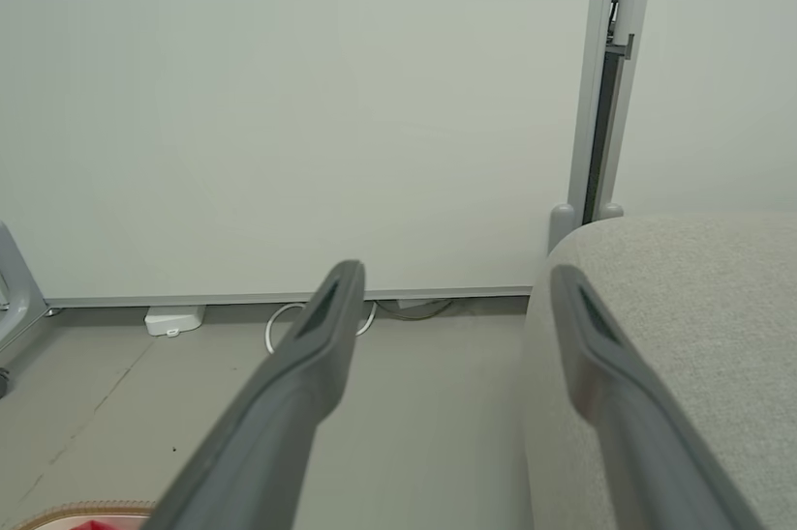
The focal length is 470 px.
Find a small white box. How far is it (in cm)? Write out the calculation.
Pixel: (169, 320)
Opposite edges: (145, 321), (202, 321)
Span in the image = 202 - 145 = 57 px
True span ≈ 9.9 cm
Distance = focal length · true span / span in the image = 470 · 9.9 / 57 = 81.6 cm
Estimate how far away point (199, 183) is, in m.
0.737
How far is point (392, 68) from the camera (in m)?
0.660
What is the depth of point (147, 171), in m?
0.725
